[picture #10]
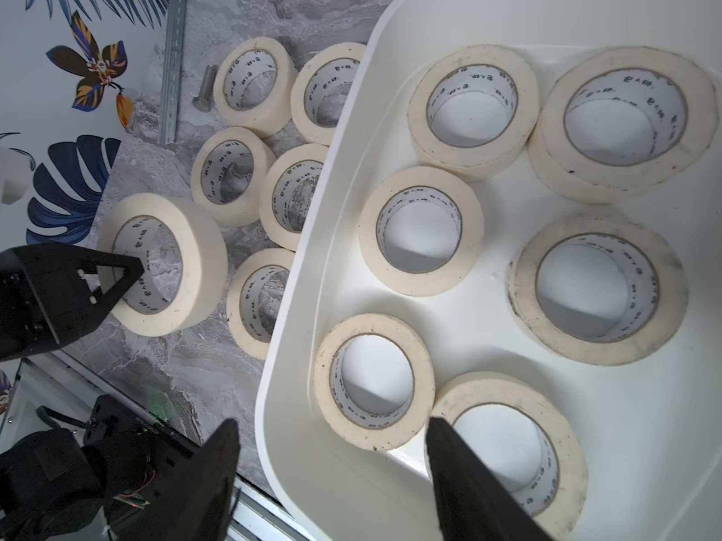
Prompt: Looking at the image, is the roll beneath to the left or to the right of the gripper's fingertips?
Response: Right.

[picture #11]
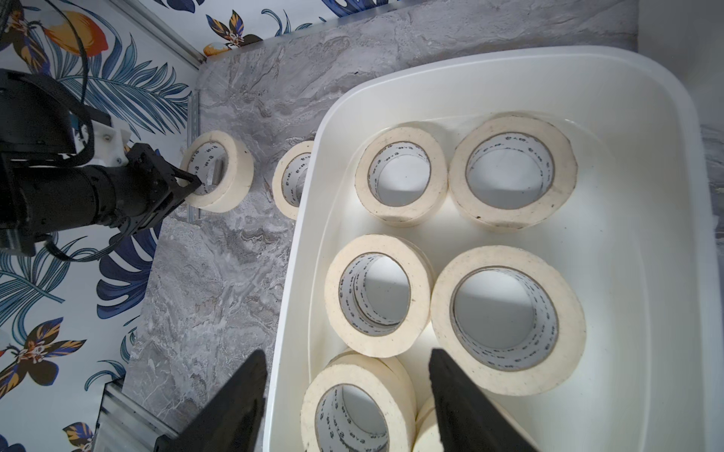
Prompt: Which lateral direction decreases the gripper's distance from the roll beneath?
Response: Right.

